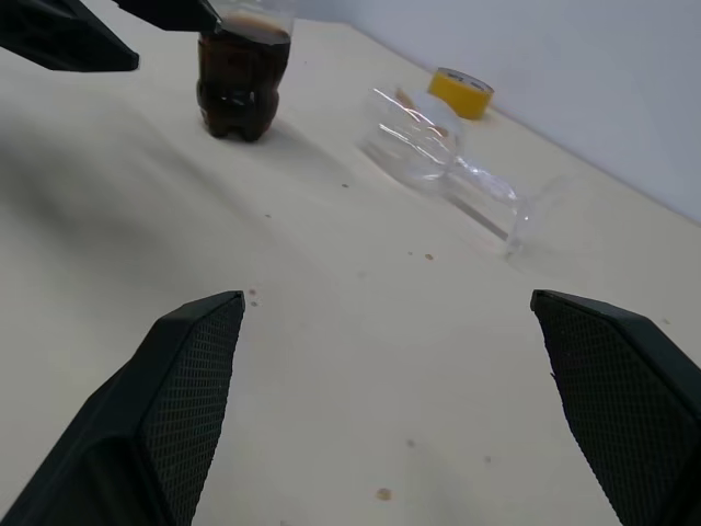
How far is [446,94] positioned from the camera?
0.573 meters

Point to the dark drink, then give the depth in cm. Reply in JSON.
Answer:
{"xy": [241, 95], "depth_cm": 30.6}

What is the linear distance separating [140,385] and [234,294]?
0.038 m

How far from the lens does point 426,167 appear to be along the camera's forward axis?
0.407 m

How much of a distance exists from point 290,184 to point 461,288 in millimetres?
139

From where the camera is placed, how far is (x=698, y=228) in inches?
21.61

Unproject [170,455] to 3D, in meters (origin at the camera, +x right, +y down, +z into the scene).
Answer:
(-0.026, 0.028, 0.063)

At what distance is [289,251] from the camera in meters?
0.250

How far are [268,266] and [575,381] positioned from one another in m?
0.174

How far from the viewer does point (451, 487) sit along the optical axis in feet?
0.555

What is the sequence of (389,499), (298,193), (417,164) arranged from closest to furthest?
(389,499)
(298,193)
(417,164)

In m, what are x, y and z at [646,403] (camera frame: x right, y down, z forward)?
(0.046, 0.021, 0.065)

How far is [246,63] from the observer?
0.963ft

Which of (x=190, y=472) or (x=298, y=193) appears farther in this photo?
(x=298, y=193)

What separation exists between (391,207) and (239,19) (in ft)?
0.545

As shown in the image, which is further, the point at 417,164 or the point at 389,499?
the point at 417,164

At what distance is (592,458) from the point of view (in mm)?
79

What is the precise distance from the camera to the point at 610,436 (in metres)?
0.073
